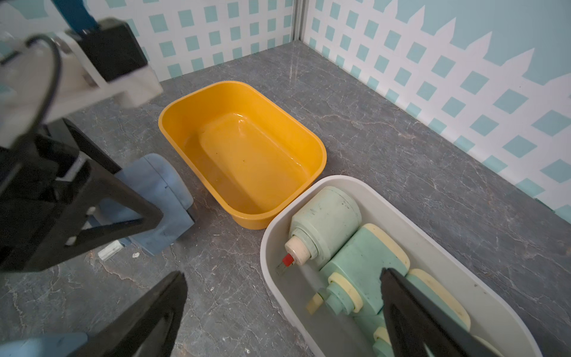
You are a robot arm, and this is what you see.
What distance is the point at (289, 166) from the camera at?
Around 33.9 centimeters

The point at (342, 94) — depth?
Around 46.9 centimeters

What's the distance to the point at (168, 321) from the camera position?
Around 8.6 centimeters

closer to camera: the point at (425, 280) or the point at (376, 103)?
The point at (425, 280)

